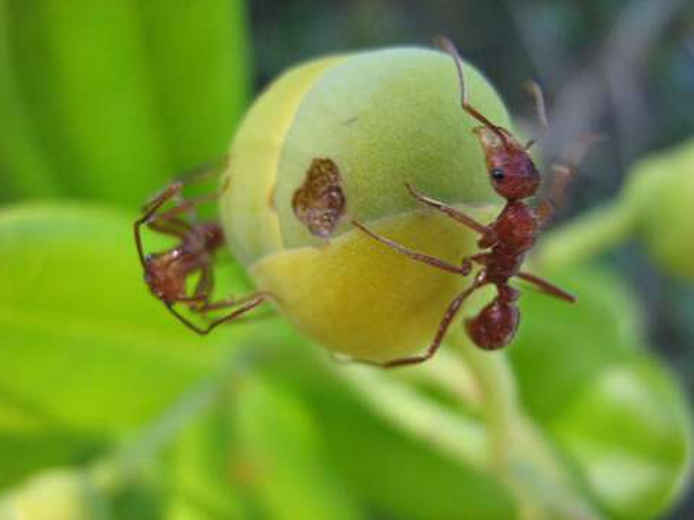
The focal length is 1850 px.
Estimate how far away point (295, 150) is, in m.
0.080
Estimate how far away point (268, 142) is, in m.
0.081
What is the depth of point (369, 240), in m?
0.078
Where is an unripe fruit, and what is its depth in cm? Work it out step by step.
Position in the image: (372, 175)
Endpoints: (328, 345), (389, 51)
Size in pixels = √((389 − 328)² + (345 − 51)²) = 300 px
True size ≈ 1.3 cm
Distance = focal length × true size ÷ size in pixels = 1850 × 1.3 ÷ 300 = 8.0 cm
